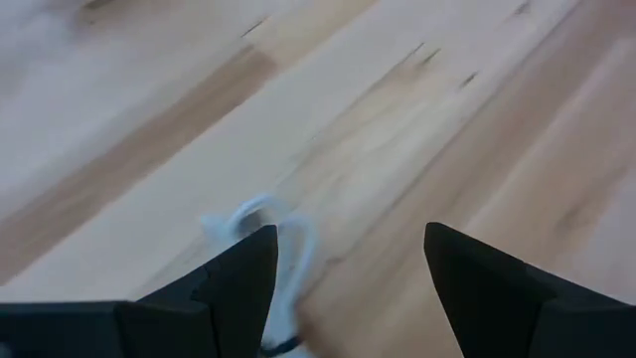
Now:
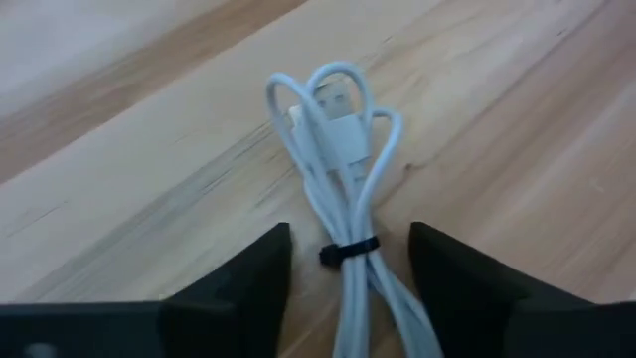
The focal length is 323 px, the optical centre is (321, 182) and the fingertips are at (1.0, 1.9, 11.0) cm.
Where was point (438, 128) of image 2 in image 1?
[354, 223]
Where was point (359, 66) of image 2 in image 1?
[285, 169]
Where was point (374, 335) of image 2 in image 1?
out of view
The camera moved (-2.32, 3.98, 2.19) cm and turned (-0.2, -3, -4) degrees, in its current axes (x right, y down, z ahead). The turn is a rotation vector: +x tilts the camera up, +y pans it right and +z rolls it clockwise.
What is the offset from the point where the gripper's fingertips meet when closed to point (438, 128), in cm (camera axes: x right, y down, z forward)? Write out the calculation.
In image 1: (354, 223)
Lens distortion: small
With the camera's turn undone = (354, 223) rotated by (0.2, 3, 4) degrees = (368, 225)
Parallax in y = 225 - 128 = 97 px
Pixels from centre = 225 - 182 = 43 px
Depth = (focal length * move down - pixels from centre * move ahead) / parallax = (323 * 3.98 - 43 * 2.19) / 97 = (1285.54 - 94.17) / 97 = 1191.37 / 97 = 12.3 cm
Right of the camera = (x - centre x) * depth / focal length = (438 - 321) * 12.3 / 323 = 4.5 cm
Down from the camera = (y - centre y) * depth / focal length = (128 - 182) * 12.3 / 323 = -2.1 cm
Offset = (right, down, depth) - fingertips = (4.5, -2.1, 12.3) - (1.0, 1.9, 11.0) = (3.5, -4.0, 1.3) cm
Would closing now pinch that exact spot? no
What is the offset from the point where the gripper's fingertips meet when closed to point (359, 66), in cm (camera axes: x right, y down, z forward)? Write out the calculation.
In image 1: (285, 169)
Lens distortion: small
With the camera's turn undone = (285, 169) rotated by (0.2, 3, 4) degrees = (303, 166)
Parallax in y = 166 - 66 = 100 px
Pixels from centre = 166 - 182 = -16 px
Depth = (focal length * move down - pixels from centre * move ahead) / parallax = (323 * 3.98 - (-16) * 2.19) / 100 = (1285.54 - (-35.04)) / 100 = 1320.58 / 100 = 13.2 cm
Right of the camera = (x - centre x) * depth / focal length = (359 - 321) * 13.2 / 323 = 1.6 cm
Down from the camera = (y - centre y) * depth / focal length = (66 - 182) * 13.2 / 323 = -4.7 cm
Offset = (right, down, depth) - fingertips = (1.6, -4.7, 13.2) - (1.0, 1.9, 11.0) = (0.6, -6.6, 2.2) cm
Would closing now pinch that exact spot? no
